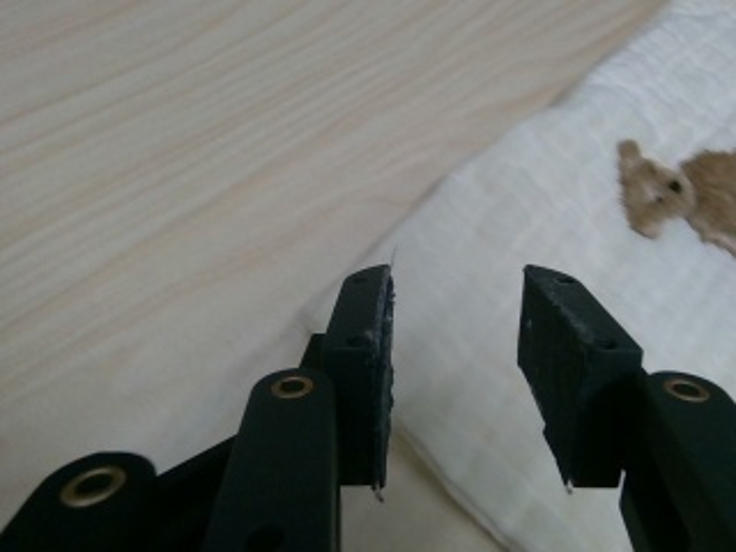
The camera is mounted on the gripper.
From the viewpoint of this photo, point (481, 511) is 13.3 cm away.
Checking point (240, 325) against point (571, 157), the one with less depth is point (240, 325).
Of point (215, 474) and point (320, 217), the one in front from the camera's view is point (215, 474).
